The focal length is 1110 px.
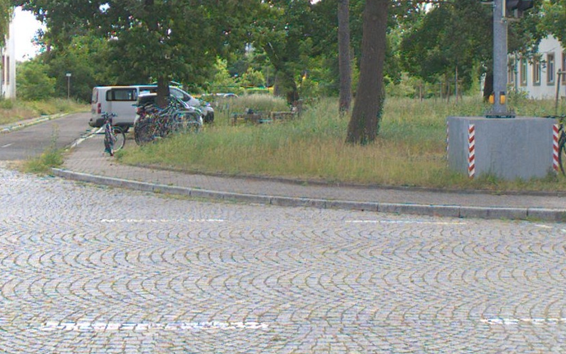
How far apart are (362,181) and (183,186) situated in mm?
2971

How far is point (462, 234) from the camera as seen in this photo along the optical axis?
40.3 ft

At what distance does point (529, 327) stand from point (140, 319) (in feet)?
8.58

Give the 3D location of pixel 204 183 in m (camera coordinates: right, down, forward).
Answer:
(-1.34, 0.11, 19.01)

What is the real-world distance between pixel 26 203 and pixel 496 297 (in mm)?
9050

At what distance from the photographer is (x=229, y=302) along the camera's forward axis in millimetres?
8245

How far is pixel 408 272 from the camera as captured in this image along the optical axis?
9.67 meters

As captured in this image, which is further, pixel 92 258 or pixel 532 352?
pixel 92 258

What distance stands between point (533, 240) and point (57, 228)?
524cm

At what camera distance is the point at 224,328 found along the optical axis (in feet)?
24.3

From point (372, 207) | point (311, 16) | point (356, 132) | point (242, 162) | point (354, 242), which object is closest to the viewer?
point (354, 242)

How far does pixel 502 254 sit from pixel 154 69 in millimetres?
27177

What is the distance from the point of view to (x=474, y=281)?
30.2 feet

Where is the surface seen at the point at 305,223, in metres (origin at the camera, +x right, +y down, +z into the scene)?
(0.25, 0.53, 13.18)

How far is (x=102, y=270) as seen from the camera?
31.7ft

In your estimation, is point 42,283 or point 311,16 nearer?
point 42,283

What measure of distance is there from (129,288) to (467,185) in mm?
9481

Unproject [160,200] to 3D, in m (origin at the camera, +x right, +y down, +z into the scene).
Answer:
(-1.84, 0.34, 16.66)

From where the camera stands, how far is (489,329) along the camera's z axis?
7.50 metres

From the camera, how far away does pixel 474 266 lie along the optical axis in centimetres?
996

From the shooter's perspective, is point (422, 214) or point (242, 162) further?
point (242, 162)

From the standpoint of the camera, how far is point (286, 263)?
33.1ft

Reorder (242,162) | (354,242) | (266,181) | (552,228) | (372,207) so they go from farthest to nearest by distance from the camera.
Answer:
1. (242,162)
2. (266,181)
3. (372,207)
4. (552,228)
5. (354,242)
